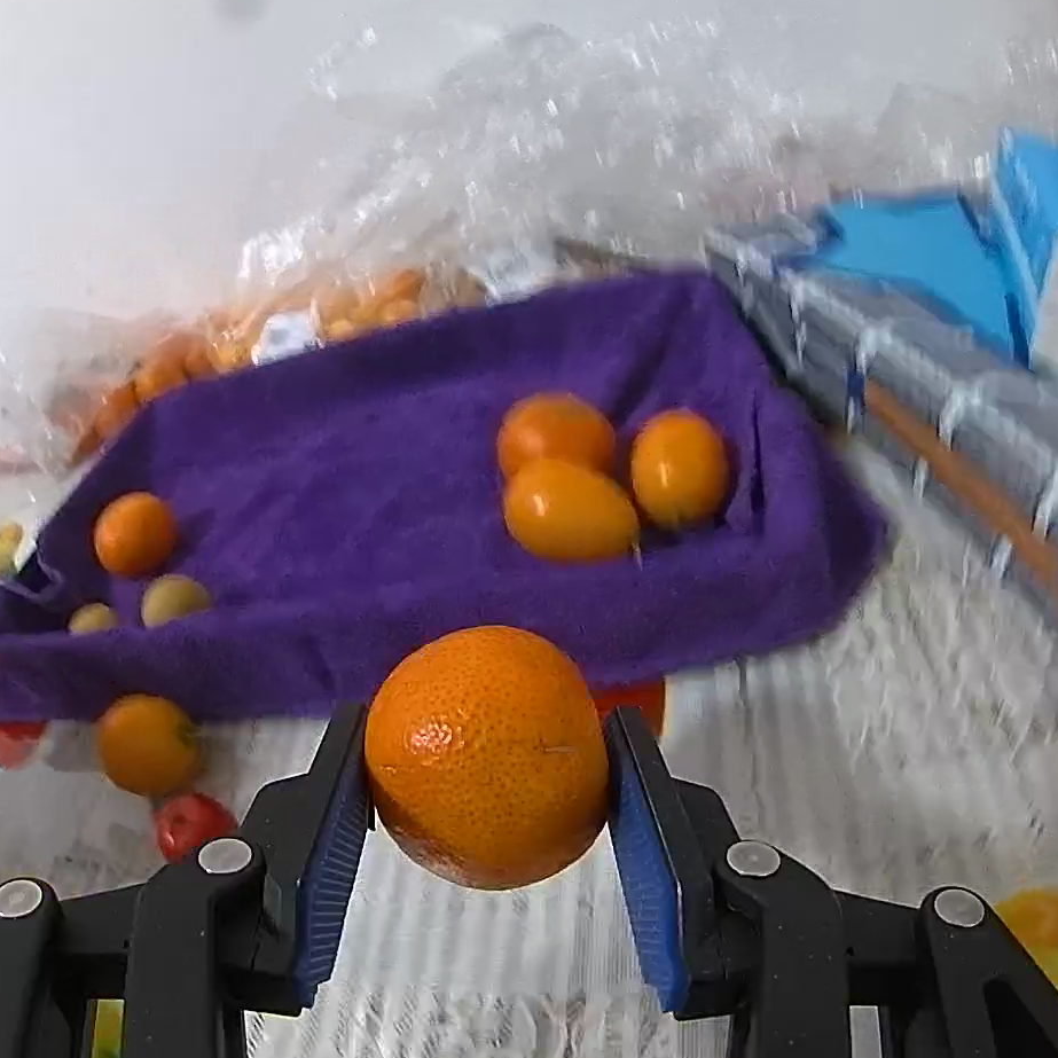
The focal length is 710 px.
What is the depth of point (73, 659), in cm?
22.2
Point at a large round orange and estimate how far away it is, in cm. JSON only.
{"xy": [485, 734], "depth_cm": 9.4}
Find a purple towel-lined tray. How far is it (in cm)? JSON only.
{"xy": [332, 485], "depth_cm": 30.9}
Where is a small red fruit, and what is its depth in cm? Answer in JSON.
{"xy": [191, 822], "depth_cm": 17.1}
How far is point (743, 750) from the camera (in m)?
0.16
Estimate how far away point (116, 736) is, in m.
0.19
